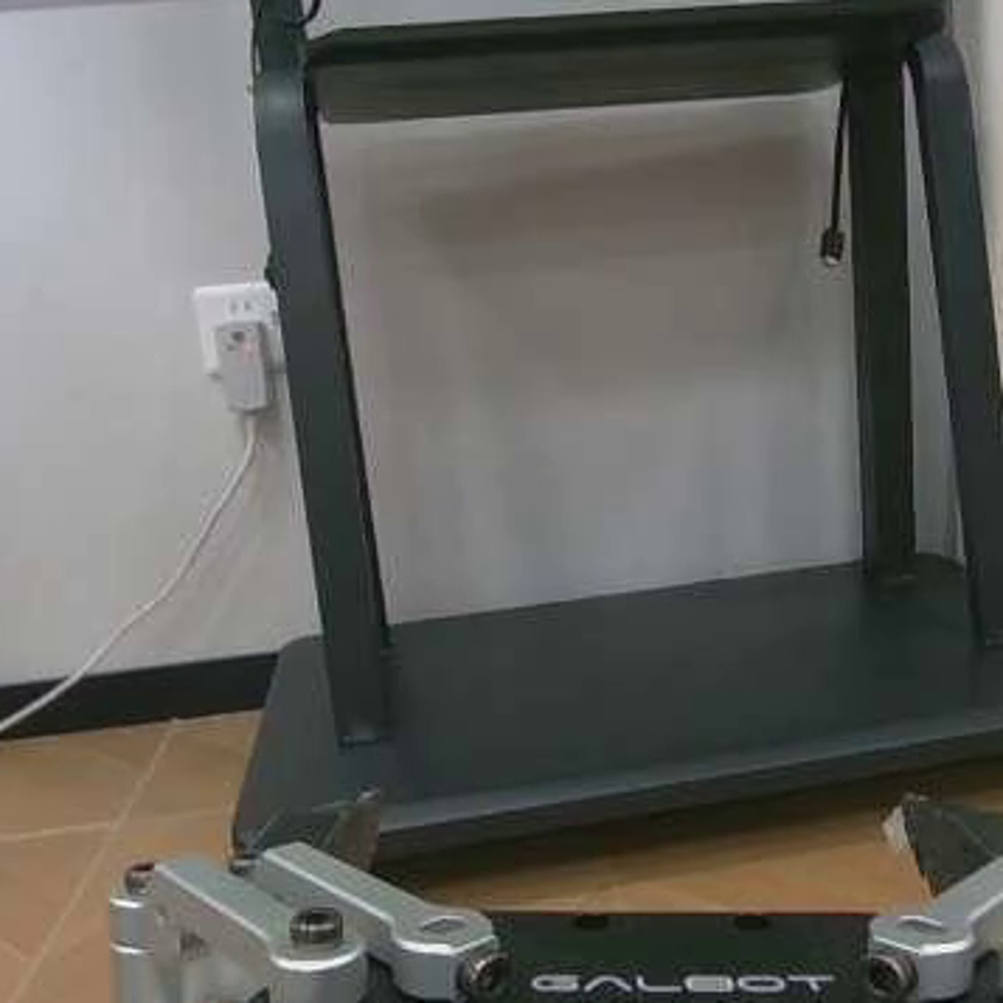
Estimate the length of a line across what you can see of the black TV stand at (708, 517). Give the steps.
Real size ≈ 56.2 cm
Edges: (708, 9), (708, 802)
Size in pixels = 802 − 9 = 793 px
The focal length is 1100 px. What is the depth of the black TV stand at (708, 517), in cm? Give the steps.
Distance = focal length × real size ÷ size in pixels = 1100 × 56.2 ÷ 793 = 78.0 cm
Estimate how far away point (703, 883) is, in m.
0.76
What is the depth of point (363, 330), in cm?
108.5
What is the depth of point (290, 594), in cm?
114.6
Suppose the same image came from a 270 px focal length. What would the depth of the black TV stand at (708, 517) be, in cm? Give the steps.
Distance = focal length × real size ÷ size in pixels = 270 × 56.2 ÷ 793 = 19.1 cm
